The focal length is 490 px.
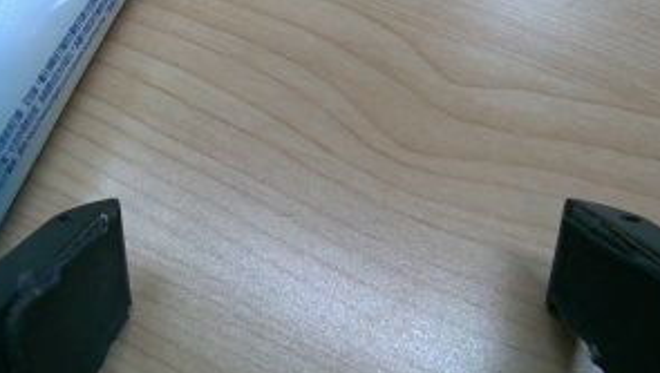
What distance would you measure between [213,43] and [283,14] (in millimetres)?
22

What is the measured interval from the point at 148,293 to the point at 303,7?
0.296 feet

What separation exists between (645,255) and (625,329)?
0.011m

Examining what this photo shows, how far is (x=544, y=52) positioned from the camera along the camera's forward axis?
5.38 inches

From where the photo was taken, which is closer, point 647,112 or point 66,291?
point 66,291

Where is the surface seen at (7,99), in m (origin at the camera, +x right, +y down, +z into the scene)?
(-0.065, -0.018, 0.093)

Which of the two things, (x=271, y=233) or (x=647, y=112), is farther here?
(x=647, y=112)

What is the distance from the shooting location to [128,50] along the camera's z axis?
0.130 meters

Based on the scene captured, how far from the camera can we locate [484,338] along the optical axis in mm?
99

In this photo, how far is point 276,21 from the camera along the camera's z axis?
0.137 m

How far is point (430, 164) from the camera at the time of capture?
0.386 ft

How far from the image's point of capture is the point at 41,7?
103mm

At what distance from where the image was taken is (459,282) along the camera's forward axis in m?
0.104

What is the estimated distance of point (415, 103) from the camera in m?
0.126

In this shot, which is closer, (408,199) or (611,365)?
(611,365)

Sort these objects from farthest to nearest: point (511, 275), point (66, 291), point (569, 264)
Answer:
point (511, 275), point (569, 264), point (66, 291)

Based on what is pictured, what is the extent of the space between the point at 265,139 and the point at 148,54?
43 mm

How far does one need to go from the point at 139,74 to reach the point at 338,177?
0.060 m

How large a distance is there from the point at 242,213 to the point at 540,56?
0.091 m

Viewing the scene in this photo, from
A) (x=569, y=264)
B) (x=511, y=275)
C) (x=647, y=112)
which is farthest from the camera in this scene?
(x=647, y=112)

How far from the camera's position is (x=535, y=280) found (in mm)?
105

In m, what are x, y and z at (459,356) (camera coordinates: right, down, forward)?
(0.025, 0.033, 0.097)

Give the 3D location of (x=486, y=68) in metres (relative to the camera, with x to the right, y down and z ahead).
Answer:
(0.041, -0.032, 0.133)
